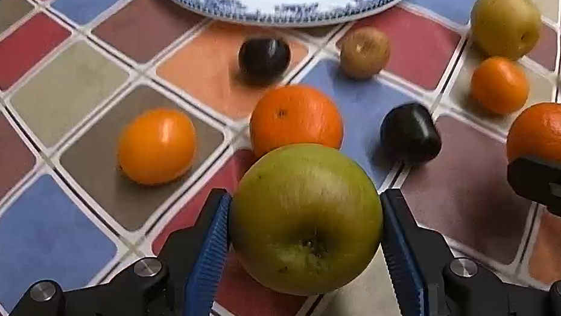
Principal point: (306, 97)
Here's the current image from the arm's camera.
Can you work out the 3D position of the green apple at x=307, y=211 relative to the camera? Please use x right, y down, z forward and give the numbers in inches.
[0.0, 1.1, 3.7]
